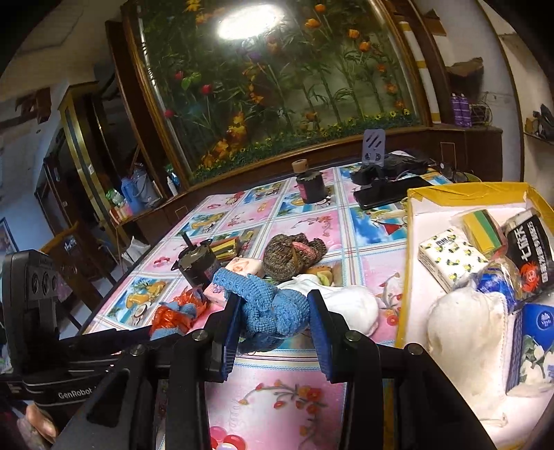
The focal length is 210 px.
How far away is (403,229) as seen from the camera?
0.263 metres

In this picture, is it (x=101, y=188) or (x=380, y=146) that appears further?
(x=101, y=188)

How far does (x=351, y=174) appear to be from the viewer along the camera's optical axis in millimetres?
453

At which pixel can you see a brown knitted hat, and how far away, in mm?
[293,256], 252 mm

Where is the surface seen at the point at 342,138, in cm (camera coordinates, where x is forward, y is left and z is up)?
(115.5, -42.7, 61.9)

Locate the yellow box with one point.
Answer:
[412,222]

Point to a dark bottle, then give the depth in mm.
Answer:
[310,185], 426 mm

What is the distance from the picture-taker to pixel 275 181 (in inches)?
27.68

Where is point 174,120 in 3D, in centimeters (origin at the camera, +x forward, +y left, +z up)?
(132.2, 75.8, 90.9)

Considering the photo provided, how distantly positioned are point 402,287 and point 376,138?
0.313 meters

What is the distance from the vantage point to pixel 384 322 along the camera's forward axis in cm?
16.5

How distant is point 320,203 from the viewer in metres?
0.432

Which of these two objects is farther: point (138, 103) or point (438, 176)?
point (138, 103)

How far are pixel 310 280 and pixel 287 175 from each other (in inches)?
22.10

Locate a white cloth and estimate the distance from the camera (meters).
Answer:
(350, 305), 0.167 meters

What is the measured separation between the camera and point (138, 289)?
369mm

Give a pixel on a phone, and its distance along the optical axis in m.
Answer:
[388,194], 0.349 m

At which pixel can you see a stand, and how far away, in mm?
(374, 147), 366 mm

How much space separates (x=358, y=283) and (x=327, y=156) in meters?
1.161

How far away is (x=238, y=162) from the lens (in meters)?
1.400

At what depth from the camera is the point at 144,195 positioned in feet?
5.089

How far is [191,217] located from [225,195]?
0.602 feet

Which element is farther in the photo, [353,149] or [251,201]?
[353,149]
